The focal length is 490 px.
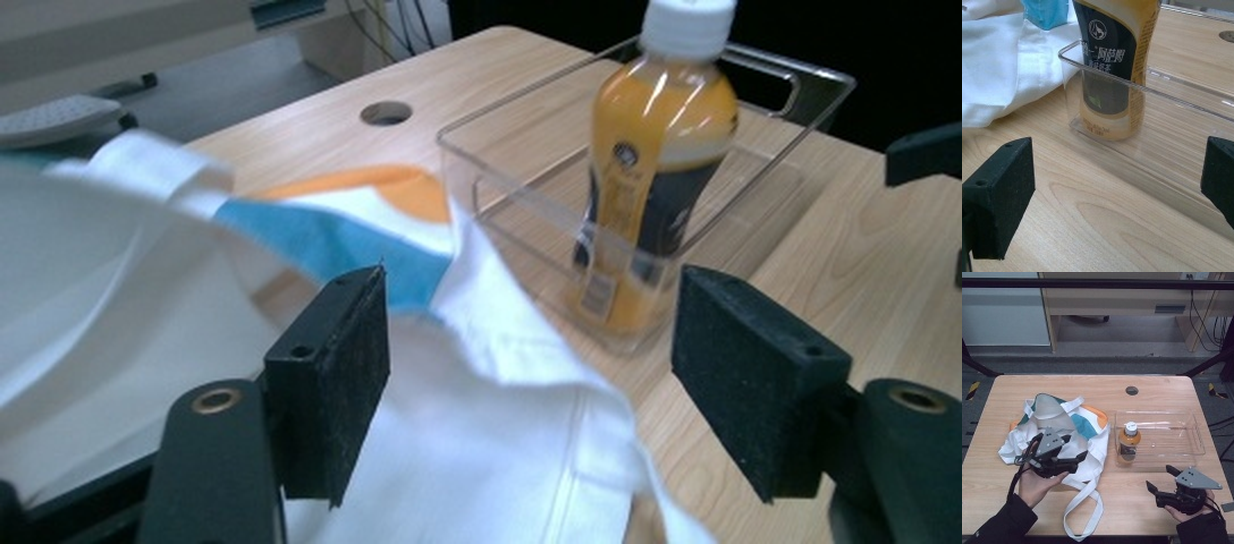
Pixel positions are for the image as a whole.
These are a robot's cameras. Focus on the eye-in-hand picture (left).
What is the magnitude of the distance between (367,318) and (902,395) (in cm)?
7.7

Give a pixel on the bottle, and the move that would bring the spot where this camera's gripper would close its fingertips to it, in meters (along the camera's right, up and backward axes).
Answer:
[647,170], offset (0.058, 0.049, -0.086)

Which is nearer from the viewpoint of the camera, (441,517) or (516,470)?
(441,517)

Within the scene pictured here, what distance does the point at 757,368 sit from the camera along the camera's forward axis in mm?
74

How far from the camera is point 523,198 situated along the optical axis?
256 millimetres

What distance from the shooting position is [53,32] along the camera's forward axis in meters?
1.052

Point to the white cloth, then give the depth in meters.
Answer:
(512, 452), 0.219 meters

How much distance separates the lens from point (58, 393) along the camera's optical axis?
0.754ft

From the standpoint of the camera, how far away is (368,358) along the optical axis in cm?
8.6

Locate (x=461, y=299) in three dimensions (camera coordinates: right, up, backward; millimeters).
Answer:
(-10, -13, -233)

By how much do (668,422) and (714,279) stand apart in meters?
0.178

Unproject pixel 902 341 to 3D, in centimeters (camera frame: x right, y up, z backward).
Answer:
(23.8, -3.9, -27.6)

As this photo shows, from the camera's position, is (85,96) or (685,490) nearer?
(685,490)

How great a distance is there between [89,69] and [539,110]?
1202 mm

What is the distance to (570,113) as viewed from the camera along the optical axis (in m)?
0.464

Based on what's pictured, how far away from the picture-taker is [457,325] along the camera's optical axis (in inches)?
8.65

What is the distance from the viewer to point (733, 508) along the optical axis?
21.6 cm

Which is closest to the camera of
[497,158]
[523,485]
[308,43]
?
[523,485]

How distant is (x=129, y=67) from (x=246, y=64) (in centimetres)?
88.2
